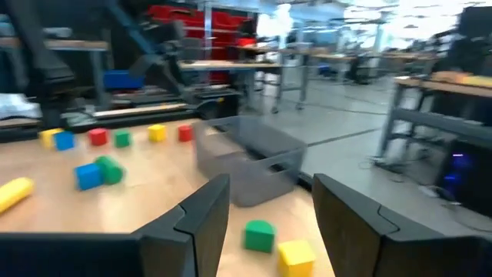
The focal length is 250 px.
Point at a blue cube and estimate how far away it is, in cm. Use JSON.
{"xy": [88, 172], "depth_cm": 39.5}
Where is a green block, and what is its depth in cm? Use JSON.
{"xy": [258, 238], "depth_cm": 29.6}
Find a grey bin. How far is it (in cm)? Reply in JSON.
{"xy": [224, 148], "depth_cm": 57.5}
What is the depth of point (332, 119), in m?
3.867
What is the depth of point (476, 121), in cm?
192.2
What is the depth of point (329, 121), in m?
3.779
